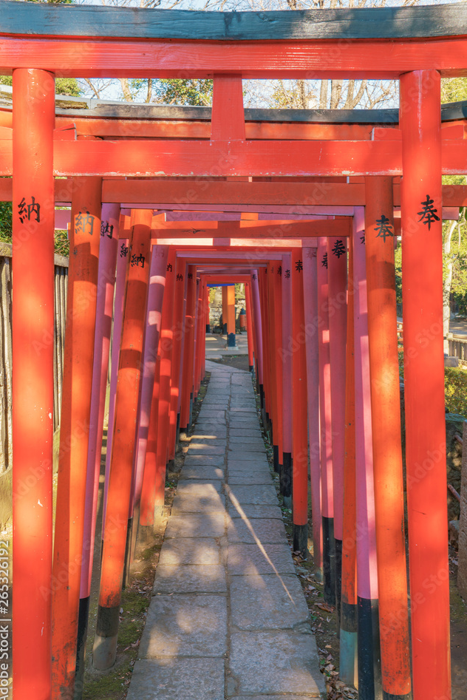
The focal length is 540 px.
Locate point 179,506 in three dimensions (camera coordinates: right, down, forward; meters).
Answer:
(-0.56, 1.64, 5.71)

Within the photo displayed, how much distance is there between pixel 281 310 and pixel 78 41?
13.7 feet

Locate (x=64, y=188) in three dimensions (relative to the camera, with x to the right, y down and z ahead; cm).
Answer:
(-87, -83, 281)

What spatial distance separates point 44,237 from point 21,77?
23.9 inches

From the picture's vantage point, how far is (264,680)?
3.01m

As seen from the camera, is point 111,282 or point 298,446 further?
point 298,446

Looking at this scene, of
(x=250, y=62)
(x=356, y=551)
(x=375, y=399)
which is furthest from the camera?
(x=356, y=551)

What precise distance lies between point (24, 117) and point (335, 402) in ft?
7.70

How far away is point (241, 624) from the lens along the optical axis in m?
3.57

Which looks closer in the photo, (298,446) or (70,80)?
(298,446)

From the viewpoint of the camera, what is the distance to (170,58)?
204 cm

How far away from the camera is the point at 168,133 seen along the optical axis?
2.86 metres

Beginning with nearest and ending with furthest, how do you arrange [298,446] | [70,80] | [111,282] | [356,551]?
[356,551], [111,282], [298,446], [70,80]

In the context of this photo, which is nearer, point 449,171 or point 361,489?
point 449,171

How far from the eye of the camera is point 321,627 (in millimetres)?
3638

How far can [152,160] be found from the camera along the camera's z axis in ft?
6.94

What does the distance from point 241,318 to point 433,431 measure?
2557 centimetres

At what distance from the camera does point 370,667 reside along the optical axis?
273 centimetres

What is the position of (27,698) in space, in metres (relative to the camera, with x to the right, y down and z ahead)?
(-0.78, 1.32, 2.07)

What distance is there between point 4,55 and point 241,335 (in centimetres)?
2364

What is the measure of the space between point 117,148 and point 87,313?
2.81 feet

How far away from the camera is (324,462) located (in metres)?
3.91

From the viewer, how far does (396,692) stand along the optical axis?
245cm
